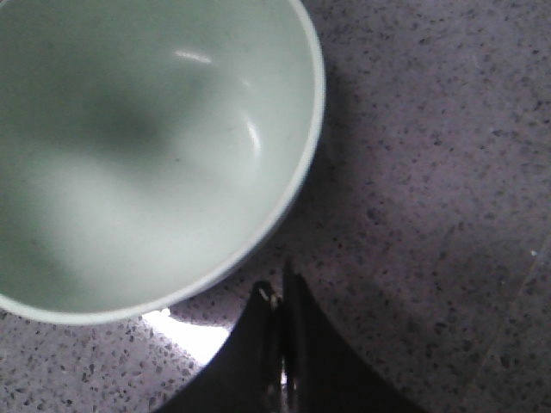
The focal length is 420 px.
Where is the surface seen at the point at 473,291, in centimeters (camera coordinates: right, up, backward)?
(7.1, -3.4, -15.2)

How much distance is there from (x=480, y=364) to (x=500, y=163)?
0.074 m

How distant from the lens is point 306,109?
4.95 inches

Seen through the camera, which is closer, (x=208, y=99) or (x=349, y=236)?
(x=349, y=236)

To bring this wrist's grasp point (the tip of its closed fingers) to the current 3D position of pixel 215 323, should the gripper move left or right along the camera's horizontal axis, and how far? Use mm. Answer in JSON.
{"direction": "left", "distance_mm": 25}

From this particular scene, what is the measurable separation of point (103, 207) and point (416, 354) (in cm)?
13.3

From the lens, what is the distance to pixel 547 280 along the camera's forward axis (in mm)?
149

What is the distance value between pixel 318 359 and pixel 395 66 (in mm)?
145

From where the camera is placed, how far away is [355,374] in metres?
0.071

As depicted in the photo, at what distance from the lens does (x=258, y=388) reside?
0.220ft

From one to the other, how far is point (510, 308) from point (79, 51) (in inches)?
7.37

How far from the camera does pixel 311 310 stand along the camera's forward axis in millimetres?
94

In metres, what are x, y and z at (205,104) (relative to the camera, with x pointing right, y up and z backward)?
(-0.030, 0.041, -0.191)

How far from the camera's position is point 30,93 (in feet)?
0.538

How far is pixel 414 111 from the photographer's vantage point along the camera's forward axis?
0.578 feet

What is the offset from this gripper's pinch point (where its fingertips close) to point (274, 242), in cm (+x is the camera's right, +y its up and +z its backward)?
(-0.2, 1.4, -5.3)

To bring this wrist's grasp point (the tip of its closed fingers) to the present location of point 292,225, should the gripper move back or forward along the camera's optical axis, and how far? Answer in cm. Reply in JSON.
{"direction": "forward", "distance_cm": 5.4}

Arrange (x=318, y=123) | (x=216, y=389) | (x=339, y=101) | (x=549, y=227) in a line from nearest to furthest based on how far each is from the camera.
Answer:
(x=216, y=389) < (x=318, y=123) < (x=549, y=227) < (x=339, y=101)

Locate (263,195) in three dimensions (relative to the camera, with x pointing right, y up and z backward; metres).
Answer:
(-0.004, 0.000, -0.166)

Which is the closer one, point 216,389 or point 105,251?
point 216,389

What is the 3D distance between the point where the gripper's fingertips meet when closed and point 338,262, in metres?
0.051

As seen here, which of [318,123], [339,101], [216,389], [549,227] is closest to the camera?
[216,389]

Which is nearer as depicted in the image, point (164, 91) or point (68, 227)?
point (68, 227)

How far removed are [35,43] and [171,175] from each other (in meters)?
0.070

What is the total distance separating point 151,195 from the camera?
0.594 feet

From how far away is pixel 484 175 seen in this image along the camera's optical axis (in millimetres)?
163

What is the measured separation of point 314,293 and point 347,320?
0.015 m
